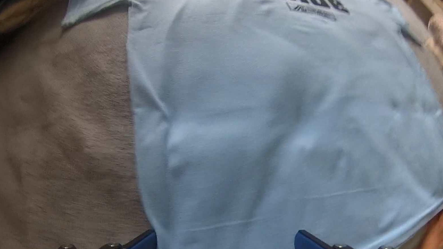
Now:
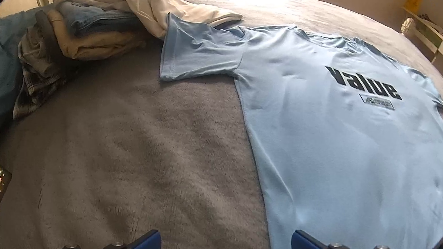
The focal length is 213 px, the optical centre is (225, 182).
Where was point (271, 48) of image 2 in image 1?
out of view
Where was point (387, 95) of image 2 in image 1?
[328, 7]
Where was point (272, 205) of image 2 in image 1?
[140, 125]
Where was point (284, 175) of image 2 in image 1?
[159, 91]
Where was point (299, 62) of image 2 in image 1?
out of view
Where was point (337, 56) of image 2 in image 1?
out of view
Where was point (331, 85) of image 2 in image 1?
out of view
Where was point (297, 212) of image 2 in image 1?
[171, 130]
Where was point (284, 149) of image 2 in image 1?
[165, 62]
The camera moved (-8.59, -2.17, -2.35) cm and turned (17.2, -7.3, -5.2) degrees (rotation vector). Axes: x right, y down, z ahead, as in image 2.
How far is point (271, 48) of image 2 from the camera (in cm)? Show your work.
Match in image 1: out of view, so can't triangulate
Depth ≈ 31.2 cm
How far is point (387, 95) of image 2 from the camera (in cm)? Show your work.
Match in image 1: (328, 7)
Lens distortion: too large to triangulate
Depth ≈ 27.5 cm
